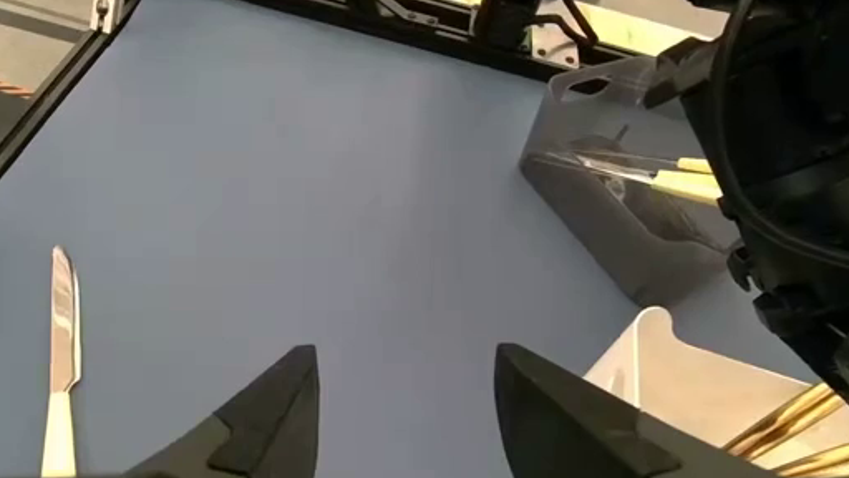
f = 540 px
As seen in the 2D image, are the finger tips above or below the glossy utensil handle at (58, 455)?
Above.
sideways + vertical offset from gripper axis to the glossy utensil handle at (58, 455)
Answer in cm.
Left 16.8 cm, down 12.8 cm.
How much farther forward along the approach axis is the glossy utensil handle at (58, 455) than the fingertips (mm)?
141 mm.
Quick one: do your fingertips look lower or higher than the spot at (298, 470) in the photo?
Higher.
